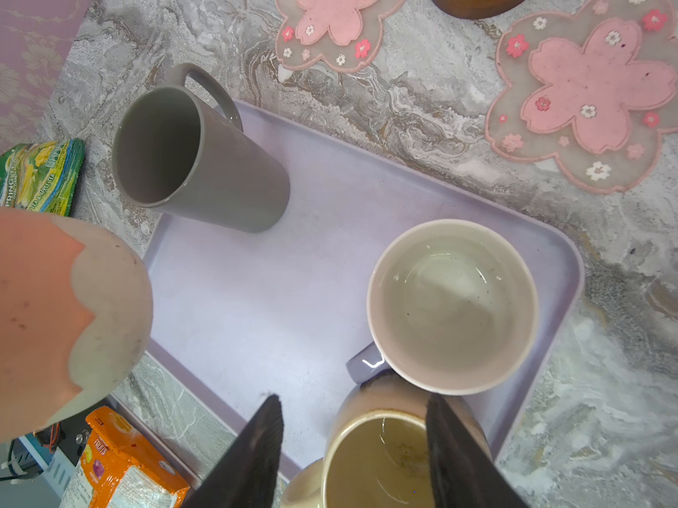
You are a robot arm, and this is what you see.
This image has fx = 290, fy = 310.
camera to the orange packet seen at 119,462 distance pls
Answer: About 29.6 centimeters.
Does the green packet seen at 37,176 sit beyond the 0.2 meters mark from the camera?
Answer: Yes.
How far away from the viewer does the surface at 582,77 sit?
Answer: About 21.2 centimeters.
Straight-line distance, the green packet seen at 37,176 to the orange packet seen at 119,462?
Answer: About 34.1 centimeters.
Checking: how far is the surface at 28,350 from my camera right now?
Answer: About 10.2 centimeters.
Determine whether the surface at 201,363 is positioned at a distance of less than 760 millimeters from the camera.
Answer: Yes.
